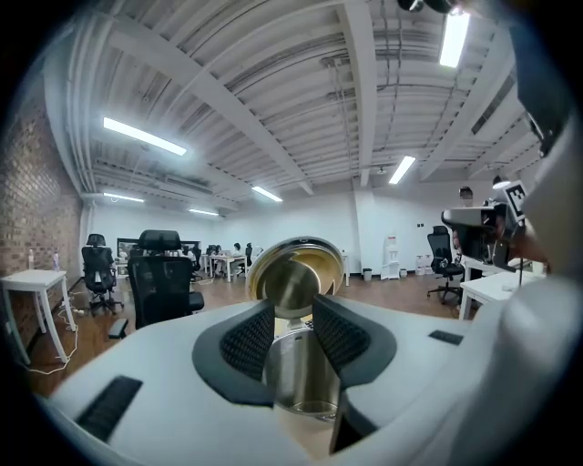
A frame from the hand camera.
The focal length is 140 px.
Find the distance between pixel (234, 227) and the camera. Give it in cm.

498.7 centimetres

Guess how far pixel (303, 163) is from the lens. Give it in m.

3.000 metres

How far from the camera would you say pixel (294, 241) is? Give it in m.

0.148 metres

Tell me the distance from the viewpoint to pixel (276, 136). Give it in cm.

211.1 centimetres

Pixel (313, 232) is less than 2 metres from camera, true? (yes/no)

no

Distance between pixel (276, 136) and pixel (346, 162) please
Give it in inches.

71.1 inches

